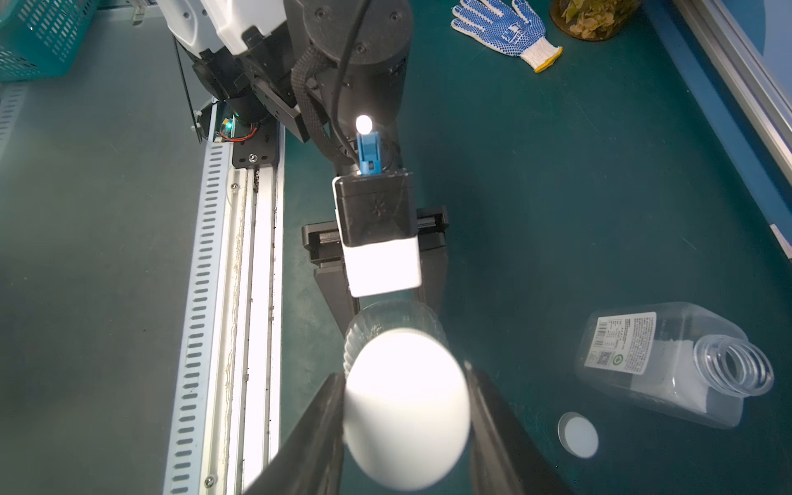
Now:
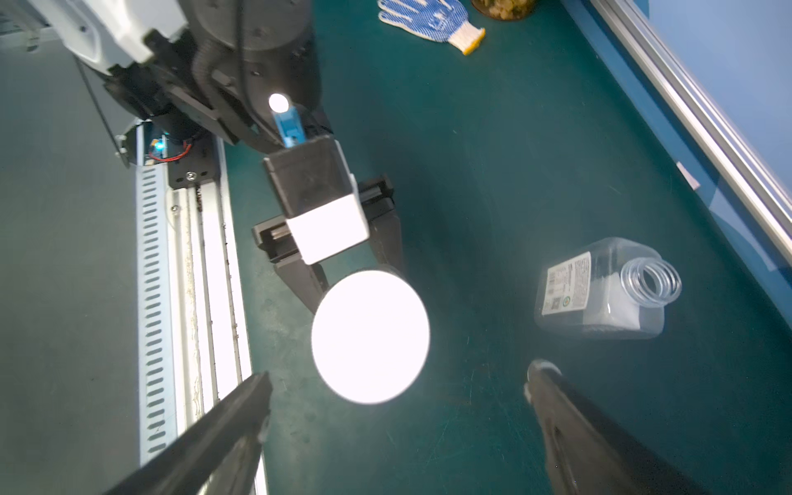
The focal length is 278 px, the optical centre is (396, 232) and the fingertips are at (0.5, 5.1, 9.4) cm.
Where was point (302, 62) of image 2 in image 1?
[393, 78]
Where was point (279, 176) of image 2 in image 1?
[348, 203]
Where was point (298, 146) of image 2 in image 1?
[374, 176]
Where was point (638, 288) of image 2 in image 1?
[715, 369]
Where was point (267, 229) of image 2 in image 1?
[316, 231]
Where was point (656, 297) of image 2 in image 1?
[736, 384]
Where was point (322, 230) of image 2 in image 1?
[376, 267]
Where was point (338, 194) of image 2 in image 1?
[402, 234]
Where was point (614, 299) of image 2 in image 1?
[681, 373]
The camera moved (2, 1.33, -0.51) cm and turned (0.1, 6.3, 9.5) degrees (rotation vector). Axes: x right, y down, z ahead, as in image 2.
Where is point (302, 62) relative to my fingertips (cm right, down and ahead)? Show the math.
Same point in image 1: (393, 78)
Lens distortion: small, but non-square pixels can throw off triangulation
Estimated depth ≈ 17.7 cm
Right of the camera ≈ -6.0 cm
Down from the camera ≈ -10.1 cm
From the fingertips = (right, down, depth) − fingertips = (-6.0, -10.1, 17.7) − (0.5, 5.1, 9.4) = (-6.5, -15.2, 8.3) cm
Between the fingers? no
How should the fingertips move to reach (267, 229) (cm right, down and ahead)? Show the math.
Same point in image 1: (316, 231)
Lens distortion: small
With the camera's turn undone = (316, 231) rotated by (-0.1, -6.3, -9.5) degrees = (283, 248)
Shift in y = 248 − 229 = 19 px
Pixels from centre = 248 − 232 = 16 px
Depth = (focal length × move down − pixels from centre × move ahead) / shift = (278 × 1.33 − 16 × (-0.51)) / 19 = (369.74 − (-8.16)) / 19 = 377.9 / 19 = 19.9 cm
Right of the camera = (x − centre x) × depth / focal length = (267 − 396) × 19.9 / 278 = -9.2 cm
Down from the camera = (y − centre y) × depth / focal length = (229 − 232) × 19.9 / 278 = -0.2 cm
From the fingertips = (right, down, depth) − fingertips = (-9.2, -0.2, 19.9) − (0.5, 5.1, 9.4) = (-9.7, -5.3, 10.5) cm
Between the fingers? no
